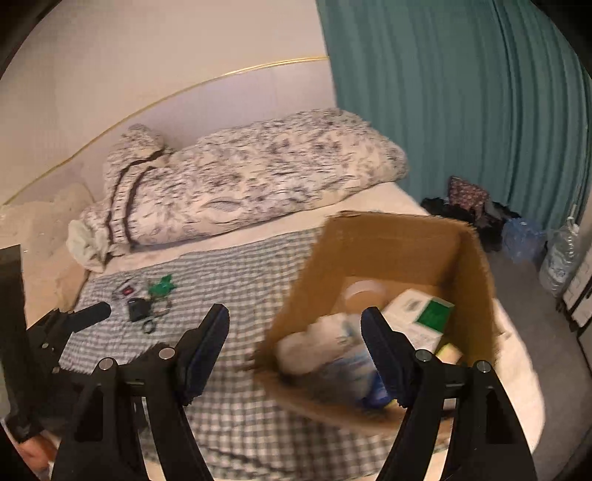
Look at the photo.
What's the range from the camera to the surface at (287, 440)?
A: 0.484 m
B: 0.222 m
B
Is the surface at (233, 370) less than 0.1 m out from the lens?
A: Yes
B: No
B
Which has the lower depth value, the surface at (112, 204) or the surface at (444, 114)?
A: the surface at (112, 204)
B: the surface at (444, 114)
A
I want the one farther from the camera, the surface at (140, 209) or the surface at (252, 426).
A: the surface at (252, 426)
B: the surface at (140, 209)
B
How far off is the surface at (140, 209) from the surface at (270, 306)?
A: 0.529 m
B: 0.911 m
A
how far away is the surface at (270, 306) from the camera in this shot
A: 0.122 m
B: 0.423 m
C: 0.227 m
B
